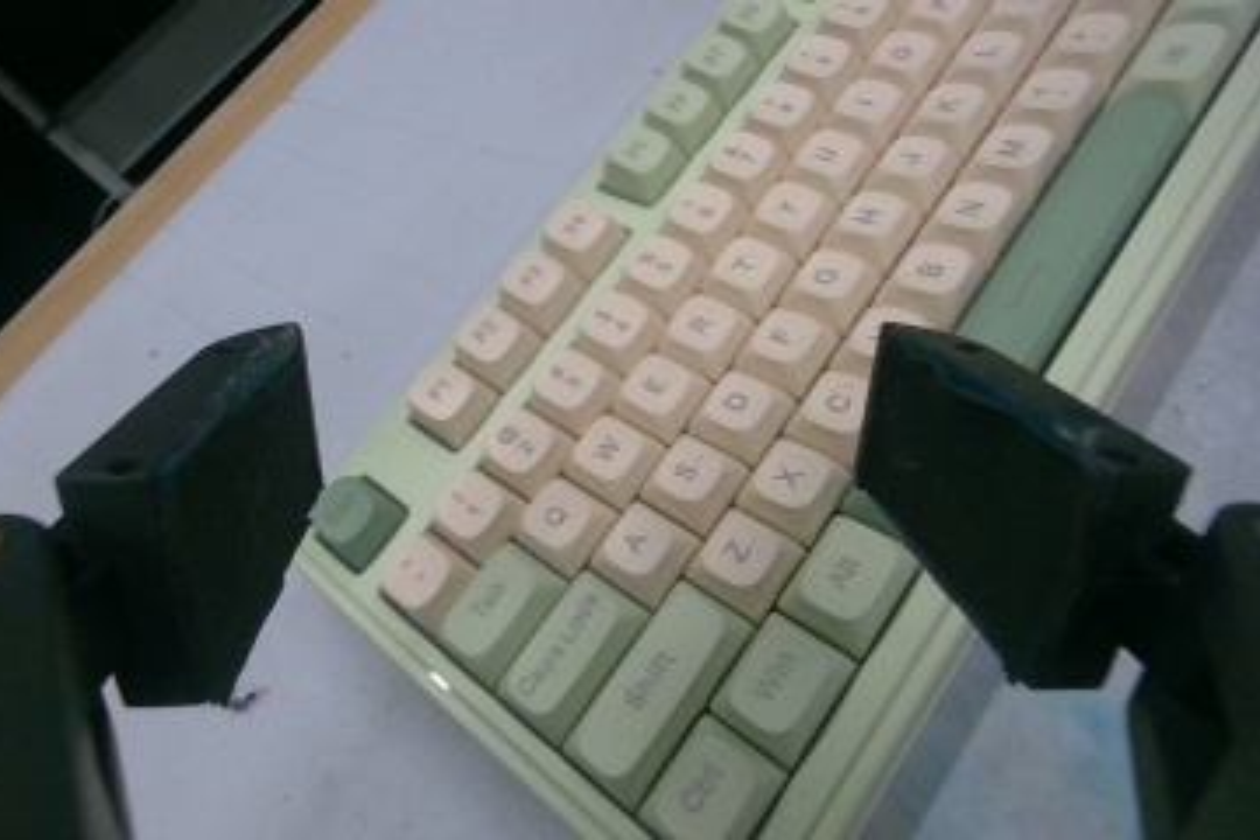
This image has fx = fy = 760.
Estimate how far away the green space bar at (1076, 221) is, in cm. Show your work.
Actual span ~ 1.7 cm
Opposite edges: (1043, 200), (1117, 247)
Span in the image = sqrt((1117 - 1043)**2 + (247 - 200)**2) = 88 px
Depth = focal length * actual span / span in the image = 760 * 1.7 / 88 = 14.7 cm
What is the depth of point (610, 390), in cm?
18.1
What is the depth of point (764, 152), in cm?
19.4
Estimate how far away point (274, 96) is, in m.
0.410
